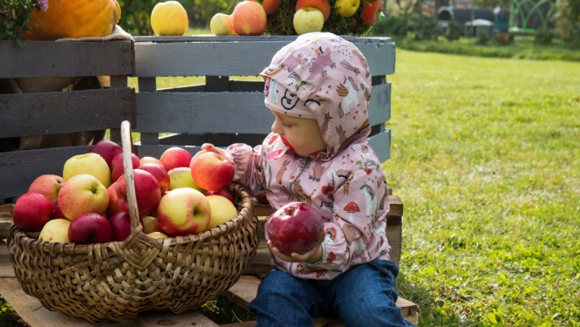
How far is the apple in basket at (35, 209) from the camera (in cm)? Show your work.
Edge pixels: (13, 211), (52, 211)
Physical size ≈ 13.2 cm
Size in the image = 52 − 13 = 39 px
Focal length ≈ 670 px
Distance from the camera = focal length × physical size ÷ size in the image = 670 × 13.2 ÷ 39 = 226.8 cm
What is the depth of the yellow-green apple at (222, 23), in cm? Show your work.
Edge pixels: (209, 24), (233, 24)
Physical size ≈ 12.1 cm
Size in the image = 233 − 209 = 24 px
Distance from the camera = focal length × physical size ÷ size in the image = 670 × 12.1 ÷ 24 = 337.8 cm
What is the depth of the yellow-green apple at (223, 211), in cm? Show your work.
Edge pixels: (214, 194), (214, 228)
Physical size ≈ 11.7 cm
Size in the image = 228 − 194 = 34 px
Distance from the camera = focal length × physical size ÷ size in the image = 670 × 11.7 ÷ 34 = 230.6 cm
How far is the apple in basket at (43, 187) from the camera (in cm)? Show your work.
Edge pixels: (30, 185), (57, 197)
Physical size ≈ 10.8 cm
Size in the image = √((57 − 30)² + (197 − 185)²) = 30 px
Distance from the camera = focal length × physical size ÷ size in the image = 670 × 10.8 ÷ 30 = 241.2 cm
